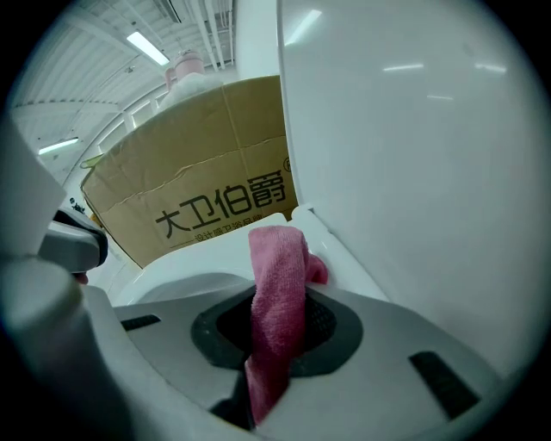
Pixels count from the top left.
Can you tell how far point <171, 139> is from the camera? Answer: 18.9 cm.
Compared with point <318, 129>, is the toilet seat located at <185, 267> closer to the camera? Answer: Nope.
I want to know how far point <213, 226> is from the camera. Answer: 31.2 cm.
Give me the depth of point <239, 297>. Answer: 7.4 cm.
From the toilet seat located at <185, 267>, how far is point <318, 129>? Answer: 25.6 cm.
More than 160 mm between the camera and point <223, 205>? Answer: Yep.
